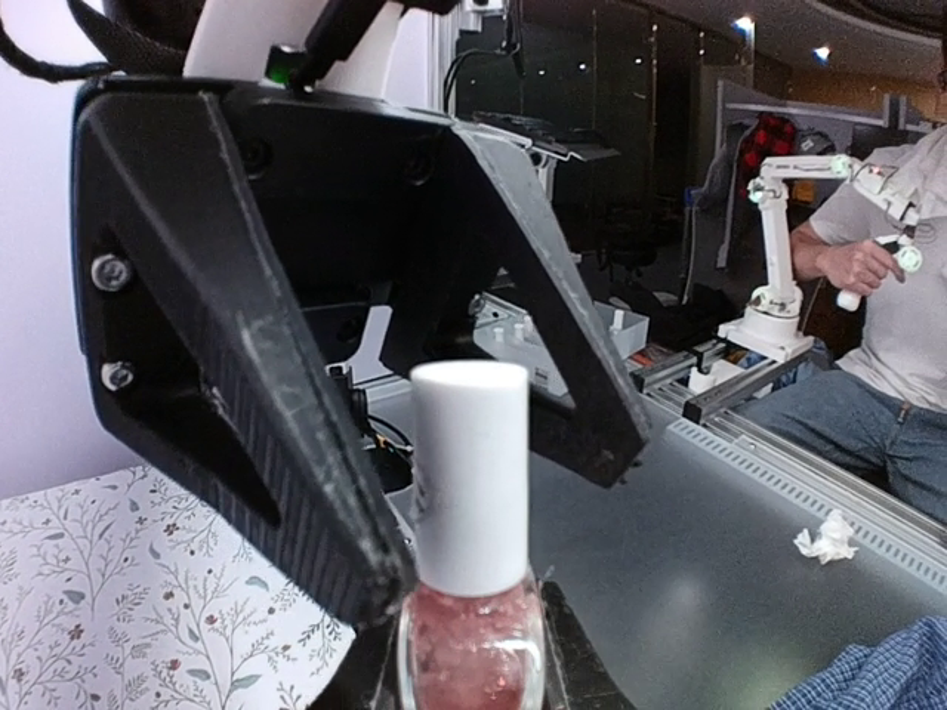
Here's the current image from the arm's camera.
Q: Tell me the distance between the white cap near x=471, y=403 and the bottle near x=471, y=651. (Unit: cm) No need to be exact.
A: ~3 cm.
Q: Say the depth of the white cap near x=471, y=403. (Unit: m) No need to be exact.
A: ~0.06 m.
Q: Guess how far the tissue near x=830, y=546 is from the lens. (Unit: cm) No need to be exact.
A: ~39 cm.
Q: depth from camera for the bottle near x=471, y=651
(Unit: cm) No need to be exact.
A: ~6 cm.
